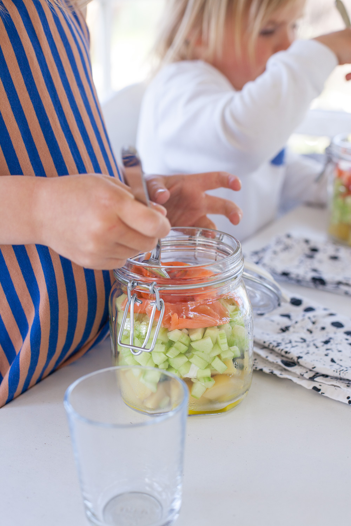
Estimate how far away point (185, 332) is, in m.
0.346
